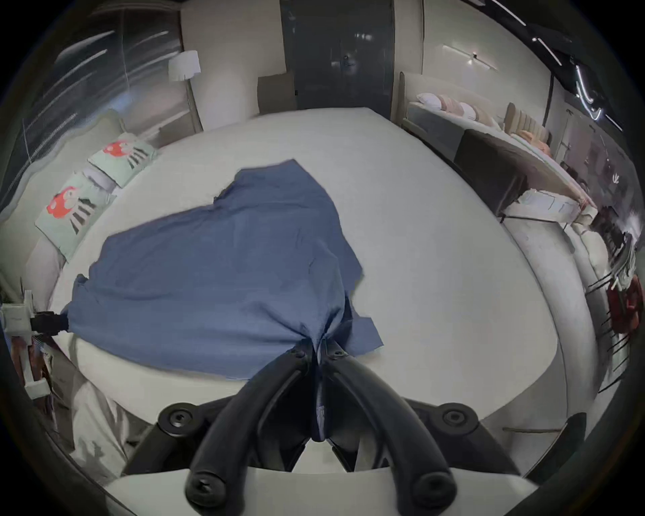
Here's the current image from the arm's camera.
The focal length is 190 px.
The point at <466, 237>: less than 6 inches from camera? no
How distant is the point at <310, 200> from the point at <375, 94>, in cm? approx 288.5 centimeters
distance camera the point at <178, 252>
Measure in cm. Roughly 25.3 centimeters from the viewpoint.
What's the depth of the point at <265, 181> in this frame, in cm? Maybe 37.8 centimeters.
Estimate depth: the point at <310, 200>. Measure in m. Looks like 0.329 meters.
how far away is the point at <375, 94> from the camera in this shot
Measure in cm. About 198.7 centimeters.
